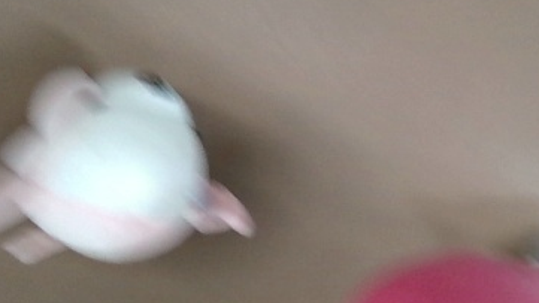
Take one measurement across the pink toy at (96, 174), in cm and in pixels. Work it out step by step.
Actual span ≈ 10.3 cm
Endpoints: (96, 81), (96, 257)
Apparent span = 257 − 81 = 176 px
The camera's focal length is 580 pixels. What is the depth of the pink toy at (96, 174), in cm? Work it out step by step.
Depth = focal length × actual span / apparent span = 580 × 10.3 / 176 = 33.9 cm
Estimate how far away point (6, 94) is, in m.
0.414
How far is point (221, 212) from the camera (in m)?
0.372
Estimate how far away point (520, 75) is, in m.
0.674
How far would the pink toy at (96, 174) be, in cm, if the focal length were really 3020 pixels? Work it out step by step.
Depth = focal length × actual span / apparent span = 3020 × 10.3 / 176 = 176.7 cm
